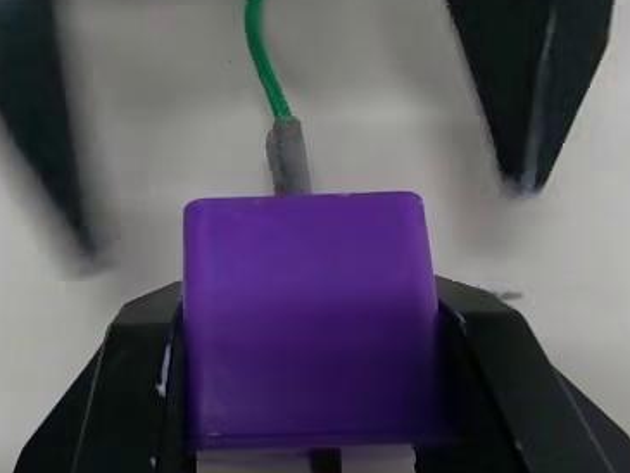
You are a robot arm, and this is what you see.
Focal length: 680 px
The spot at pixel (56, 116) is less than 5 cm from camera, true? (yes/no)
no
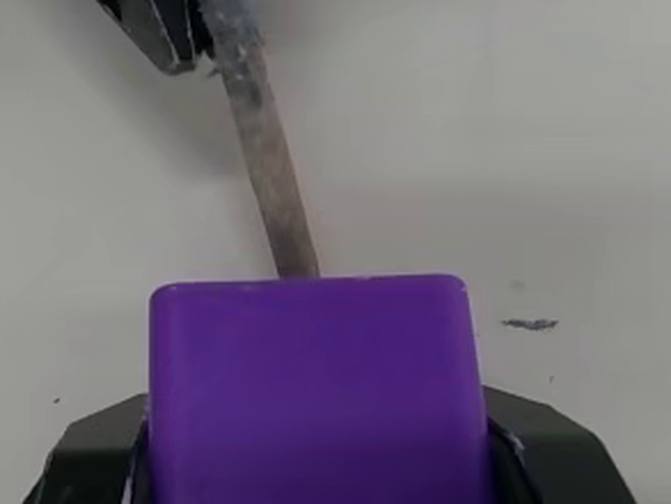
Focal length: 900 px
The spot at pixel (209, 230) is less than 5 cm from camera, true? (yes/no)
no
